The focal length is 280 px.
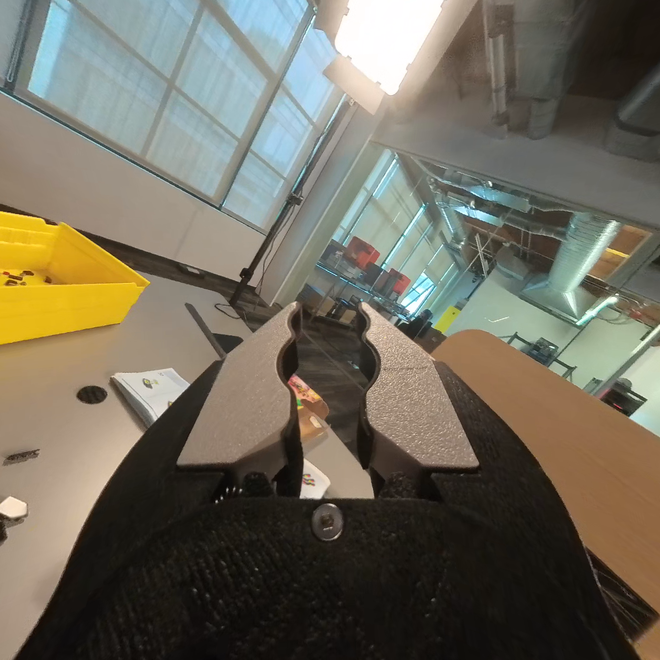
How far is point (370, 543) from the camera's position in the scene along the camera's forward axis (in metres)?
0.047

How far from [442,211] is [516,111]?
274.2 centimetres

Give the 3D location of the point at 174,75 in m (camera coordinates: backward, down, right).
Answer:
(-2.240, -2.062, -1.258)

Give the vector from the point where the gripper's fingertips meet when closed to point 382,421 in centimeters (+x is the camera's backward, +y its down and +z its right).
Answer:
(8.0, 3.8, 1.4)

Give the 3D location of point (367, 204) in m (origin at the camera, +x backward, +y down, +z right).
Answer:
(-4.535, -2.052, 0.616)

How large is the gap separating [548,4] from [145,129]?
2827 mm

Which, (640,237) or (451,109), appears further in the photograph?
(640,237)

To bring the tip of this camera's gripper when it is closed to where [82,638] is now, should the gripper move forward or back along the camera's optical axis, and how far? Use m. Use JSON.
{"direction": "back", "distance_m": 0.115}

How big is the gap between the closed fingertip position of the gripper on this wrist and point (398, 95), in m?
3.538

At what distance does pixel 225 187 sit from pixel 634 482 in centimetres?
349.4

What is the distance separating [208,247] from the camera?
10.390 feet

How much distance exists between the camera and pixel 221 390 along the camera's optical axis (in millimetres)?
83

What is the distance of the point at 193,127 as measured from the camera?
250.3 centimetres

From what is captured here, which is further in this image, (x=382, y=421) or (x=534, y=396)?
(x=534, y=396)

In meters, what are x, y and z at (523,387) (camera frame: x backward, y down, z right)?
(-0.368, 0.077, 0.257)

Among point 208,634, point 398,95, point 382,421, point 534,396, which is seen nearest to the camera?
point 208,634

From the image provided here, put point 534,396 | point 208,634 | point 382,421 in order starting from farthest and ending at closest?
1. point 534,396
2. point 382,421
3. point 208,634

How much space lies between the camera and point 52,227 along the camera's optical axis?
1.708 feet

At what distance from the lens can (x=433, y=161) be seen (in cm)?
292.0

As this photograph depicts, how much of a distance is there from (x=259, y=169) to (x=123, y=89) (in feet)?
4.150

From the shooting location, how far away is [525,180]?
2405 mm

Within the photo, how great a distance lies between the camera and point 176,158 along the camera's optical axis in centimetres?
255.8

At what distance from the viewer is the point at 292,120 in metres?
3.048

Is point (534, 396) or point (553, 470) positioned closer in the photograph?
point (553, 470)

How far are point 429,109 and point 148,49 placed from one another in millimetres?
2585

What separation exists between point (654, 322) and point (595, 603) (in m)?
6.445

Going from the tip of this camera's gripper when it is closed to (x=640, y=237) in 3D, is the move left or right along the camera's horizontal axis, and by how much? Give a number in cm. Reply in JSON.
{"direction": "right", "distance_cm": 354.7}
